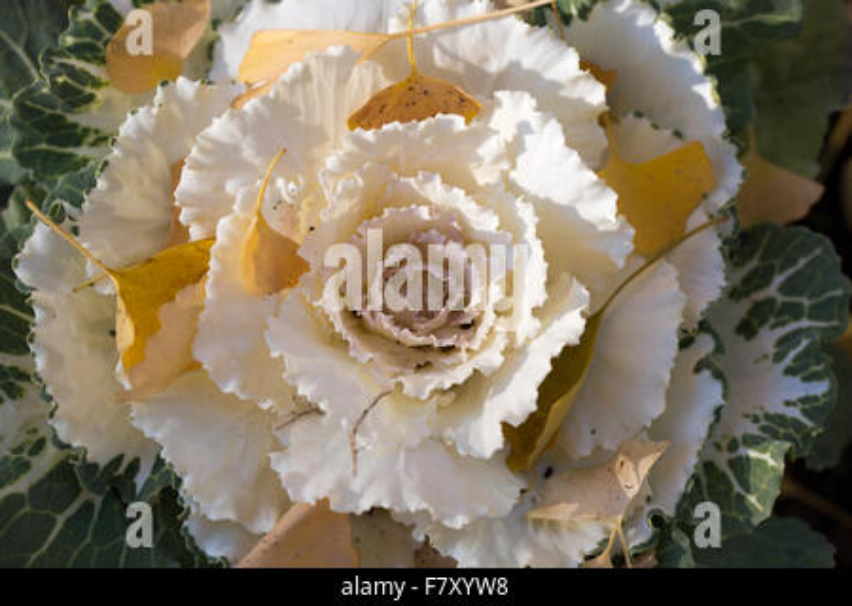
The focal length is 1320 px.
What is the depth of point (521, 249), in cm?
37.5
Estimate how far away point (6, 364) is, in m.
0.431
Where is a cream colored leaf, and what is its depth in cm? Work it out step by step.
Location: (305, 540)
Endpoints: (241, 561), (351, 533)
Apparent span = sqrt((351 - 241)^2 + (561 - 533)^2) = 114 px
True span: about 3.5 cm
Depth = focal length * true span / apparent span = 1320 * 3.5 / 114 = 40.5 cm
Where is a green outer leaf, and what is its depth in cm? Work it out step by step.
Location: (771, 548)
Endpoints: (695, 555), (830, 544)
Apparent span = sqrt((830 - 695)^2 + (555 - 544)^2) = 135 px
True span: about 5.2 cm
Depth = focal length * true span / apparent span = 1320 * 5.2 / 135 = 50.8 cm
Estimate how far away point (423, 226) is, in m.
0.389
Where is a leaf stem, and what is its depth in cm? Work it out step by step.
Location: (661, 258)
Endpoints: (599, 311), (726, 216)
Apparent span = sqrt((726 - 599)^2 + (311 - 216)^2) = 159 px
True span: about 4.9 cm
Depth = focal length * true span / apparent span = 1320 * 4.9 / 159 = 40.7 cm
